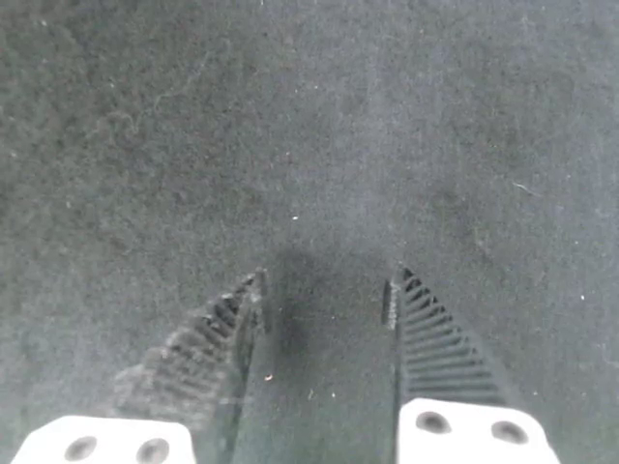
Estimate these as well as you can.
Q: Please report the distance between the lens and point x=48, y=153. In centimetres, please. No need to be exact. Write numbers in words.
A: thirteen centimetres
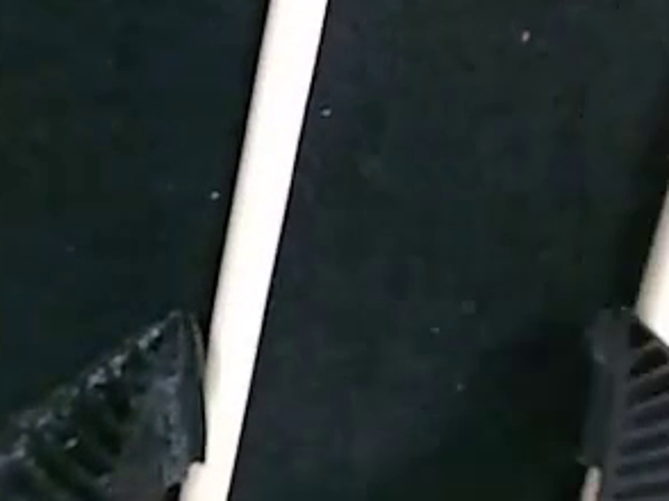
Q: Please report the distance between the lens and point x=665, y=99. In centimetres, please. No need to be exact. Write numbers in words.
A: twelve centimetres
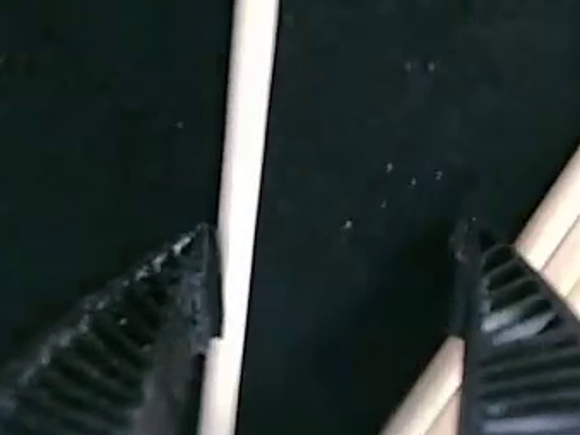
Q: Please report the distance between the lens and point x=26, y=415. In centimetres, please. No need to be exact. Write numbers in words.
A: nine centimetres
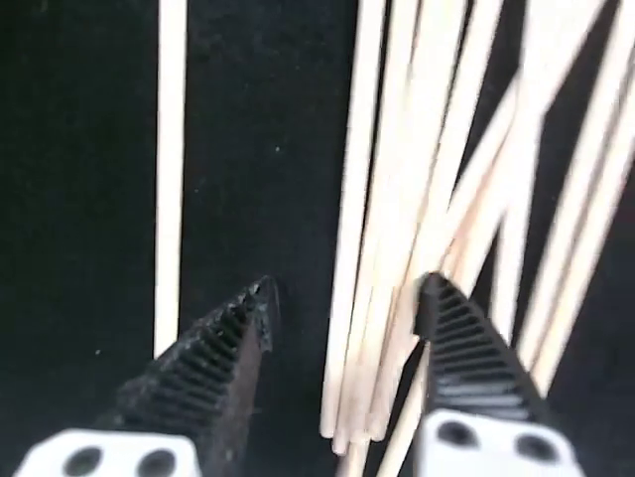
Q: Please report the distance between the lens and point x=236, y=199. In centimetres, please. No need to be exact. Write numbers in words.
A: twelve centimetres
